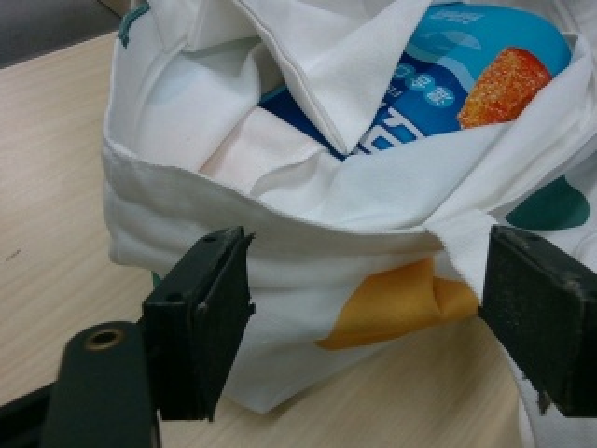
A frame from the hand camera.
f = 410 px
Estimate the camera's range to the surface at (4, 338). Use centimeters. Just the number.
23.1
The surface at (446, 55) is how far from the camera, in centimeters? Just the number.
24.3
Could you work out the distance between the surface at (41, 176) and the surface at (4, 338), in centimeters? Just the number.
12.3
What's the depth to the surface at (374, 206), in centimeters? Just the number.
17.8
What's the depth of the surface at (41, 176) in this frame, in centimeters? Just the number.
30.4
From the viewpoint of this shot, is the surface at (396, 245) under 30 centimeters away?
Yes
